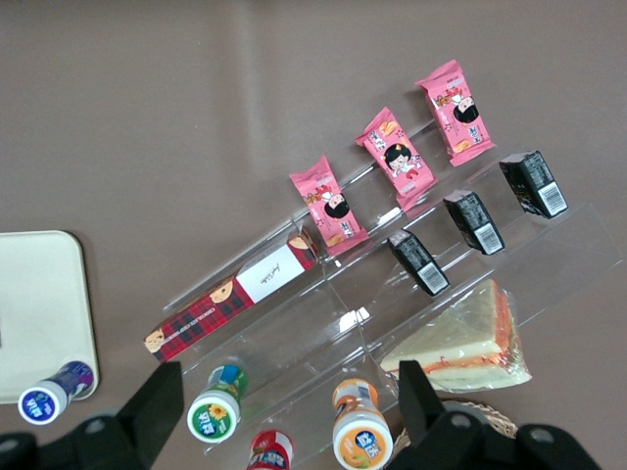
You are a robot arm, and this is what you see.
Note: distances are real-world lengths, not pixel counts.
The Euclidean distance from pixel (374,124) to pixel (534,54) measures 25.7 cm.
The Euclidean distance from pixel (278,203) to pixel (115,451) measures 47.7 cm.
The Euclidean distance from pixel (6,249) to pixel (472,239) measures 65.6 cm.
